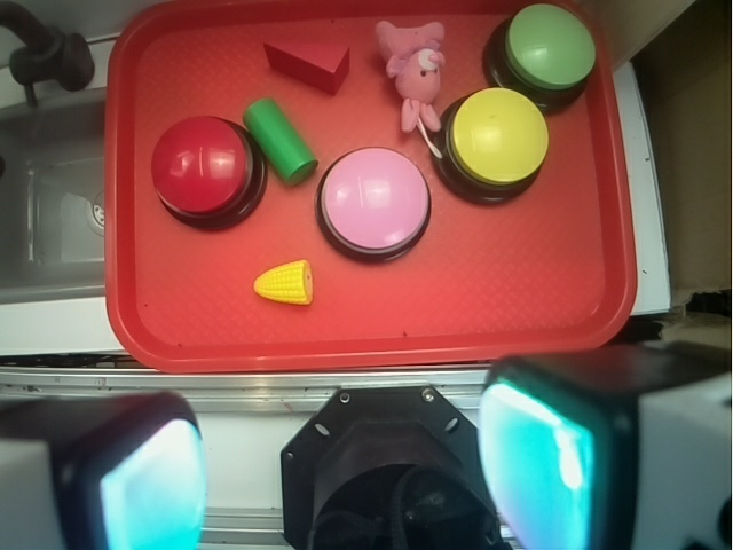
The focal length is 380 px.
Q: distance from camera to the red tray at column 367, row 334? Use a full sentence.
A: The camera's distance to the red tray at column 367, row 334 comes out to 11.6 inches.
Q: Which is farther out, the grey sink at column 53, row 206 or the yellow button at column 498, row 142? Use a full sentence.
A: Of the grey sink at column 53, row 206 and the yellow button at column 498, row 142, the camera is farther from the grey sink.
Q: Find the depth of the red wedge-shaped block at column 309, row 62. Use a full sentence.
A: The depth of the red wedge-shaped block at column 309, row 62 is 10.8 inches.
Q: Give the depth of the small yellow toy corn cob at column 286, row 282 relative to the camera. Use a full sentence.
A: From the lens, the small yellow toy corn cob at column 286, row 282 is about 10.7 inches away.
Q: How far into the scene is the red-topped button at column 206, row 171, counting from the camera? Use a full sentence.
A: The red-topped button at column 206, row 171 is at a depth of 10.3 inches.
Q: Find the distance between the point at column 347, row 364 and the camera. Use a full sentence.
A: The image puts the point at column 347, row 364 at a depth of 11.2 inches.
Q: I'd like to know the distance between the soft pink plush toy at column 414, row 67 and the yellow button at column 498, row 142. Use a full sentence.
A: The 3D distance between the soft pink plush toy at column 414, row 67 and the yellow button at column 498, row 142 comes to 3.3 inches.
